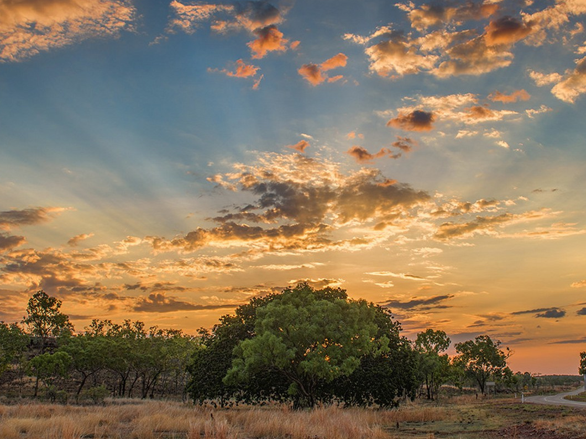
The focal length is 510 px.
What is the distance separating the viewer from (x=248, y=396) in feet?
118

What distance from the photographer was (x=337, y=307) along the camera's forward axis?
32880 millimetres

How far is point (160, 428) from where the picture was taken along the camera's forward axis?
2276 centimetres

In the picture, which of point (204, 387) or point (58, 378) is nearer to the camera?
point (204, 387)

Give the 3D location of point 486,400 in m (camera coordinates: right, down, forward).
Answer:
(28.01, 26.35, 70.97)

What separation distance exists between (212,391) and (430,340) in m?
48.1

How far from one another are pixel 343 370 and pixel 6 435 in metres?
17.7

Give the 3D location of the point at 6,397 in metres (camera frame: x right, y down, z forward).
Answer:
(-29.91, 18.95, 57.75)

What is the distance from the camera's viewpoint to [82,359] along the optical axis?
2564 inches

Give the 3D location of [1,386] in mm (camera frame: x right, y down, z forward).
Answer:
(-41347, 24240, 78503)

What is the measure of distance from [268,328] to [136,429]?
12.2 meters

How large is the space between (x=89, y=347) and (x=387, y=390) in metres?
44.1

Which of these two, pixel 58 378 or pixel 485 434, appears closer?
pixel 485 434

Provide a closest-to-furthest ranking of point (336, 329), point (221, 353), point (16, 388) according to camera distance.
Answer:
1. point (336, 329)
2. point (221, 353)
3. point (16, 388)

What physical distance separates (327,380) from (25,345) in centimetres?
5968

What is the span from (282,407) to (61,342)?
177 feet

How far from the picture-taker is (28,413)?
3015cm

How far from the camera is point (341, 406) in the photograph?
3607 cm

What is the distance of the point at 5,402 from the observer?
156 ft

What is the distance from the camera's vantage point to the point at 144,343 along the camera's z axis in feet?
231

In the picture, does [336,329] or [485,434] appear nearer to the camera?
[485,434]

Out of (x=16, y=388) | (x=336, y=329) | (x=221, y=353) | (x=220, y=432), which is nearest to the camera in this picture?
(x=220, y=432)

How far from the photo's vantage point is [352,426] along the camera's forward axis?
1892 cm
